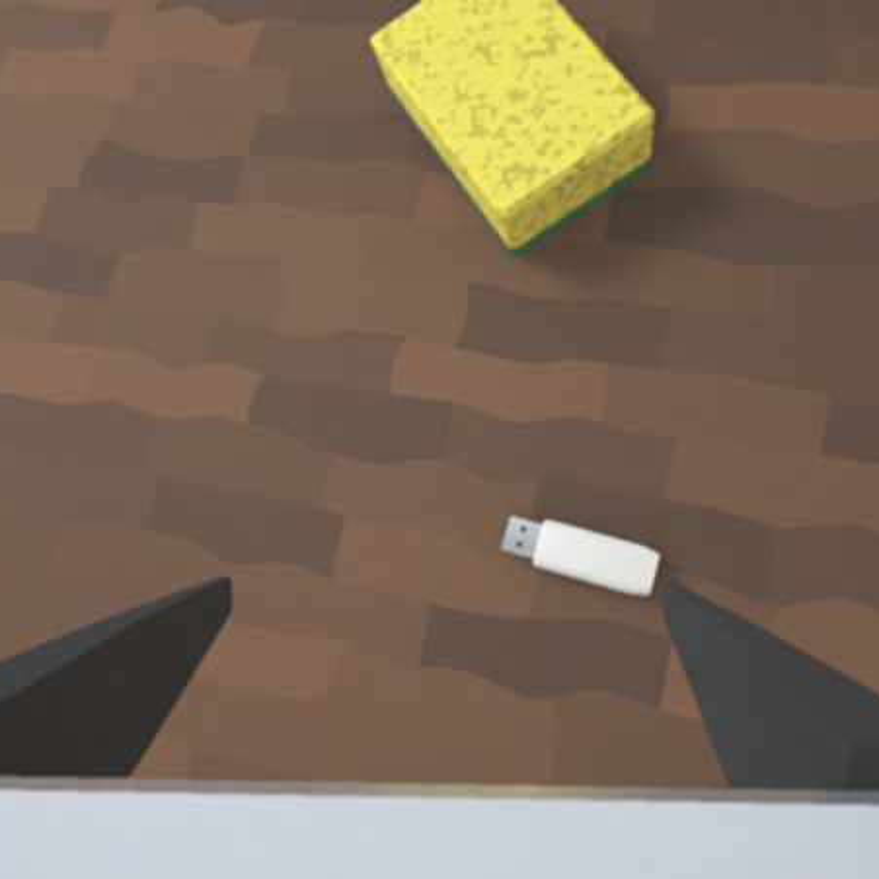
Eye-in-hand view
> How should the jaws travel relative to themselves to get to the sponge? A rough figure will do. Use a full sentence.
I can touch the sponge with my fingertips by moving 2 centimeters to the right, 13 centimeters up and 12 centimeters forward.
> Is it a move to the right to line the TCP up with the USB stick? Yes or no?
yes
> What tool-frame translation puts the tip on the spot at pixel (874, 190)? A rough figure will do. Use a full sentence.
In the tool frame, the spot at pixel (874, 190) is offset from the fingertips by 14 centimeters to the right, 10 centimeters up and 12 centimeters forward.
